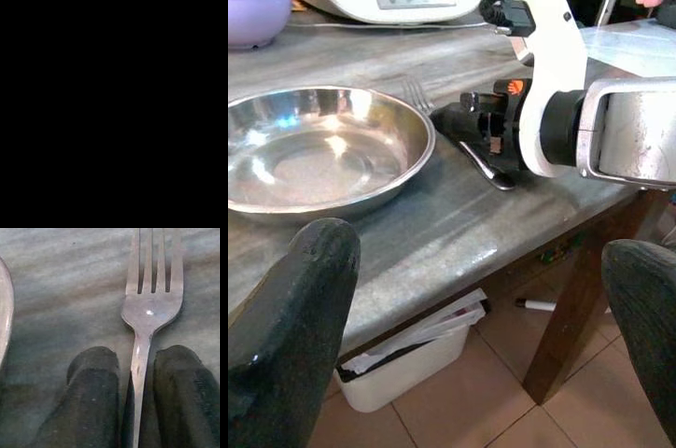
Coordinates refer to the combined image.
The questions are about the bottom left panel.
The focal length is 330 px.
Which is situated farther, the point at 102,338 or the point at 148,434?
the point at 102,338

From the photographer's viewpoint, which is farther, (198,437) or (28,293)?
(28,293)

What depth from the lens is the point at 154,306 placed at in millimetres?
113

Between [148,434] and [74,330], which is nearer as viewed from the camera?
[148,434]

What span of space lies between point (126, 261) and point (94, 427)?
3.45 inches

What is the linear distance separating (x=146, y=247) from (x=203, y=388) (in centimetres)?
7.9

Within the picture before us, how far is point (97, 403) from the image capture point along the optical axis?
0.235 feet

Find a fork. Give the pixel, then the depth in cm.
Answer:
(151, 280), 12.3 cm

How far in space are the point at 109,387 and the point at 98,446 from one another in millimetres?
22

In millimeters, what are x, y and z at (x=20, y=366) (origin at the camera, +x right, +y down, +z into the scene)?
(-31, 10, 112)

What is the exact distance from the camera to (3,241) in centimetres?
17.6

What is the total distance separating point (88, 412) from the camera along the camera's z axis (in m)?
0.068

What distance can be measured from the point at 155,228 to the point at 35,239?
6.3cm

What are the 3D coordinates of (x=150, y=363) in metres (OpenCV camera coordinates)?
(0.013, 0.008, 0.110)

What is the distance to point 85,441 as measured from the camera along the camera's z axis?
2.39 inches

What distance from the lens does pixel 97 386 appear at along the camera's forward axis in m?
0.080

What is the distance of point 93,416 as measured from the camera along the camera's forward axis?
6.7 centimetres

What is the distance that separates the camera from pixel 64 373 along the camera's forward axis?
10.2 cm
